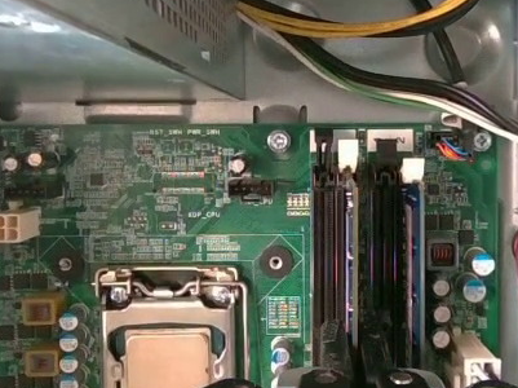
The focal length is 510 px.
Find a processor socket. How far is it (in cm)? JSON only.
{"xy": [167, 342], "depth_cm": 17.8}
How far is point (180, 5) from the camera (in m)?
0.098
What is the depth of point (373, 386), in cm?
10.5
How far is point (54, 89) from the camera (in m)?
0.139
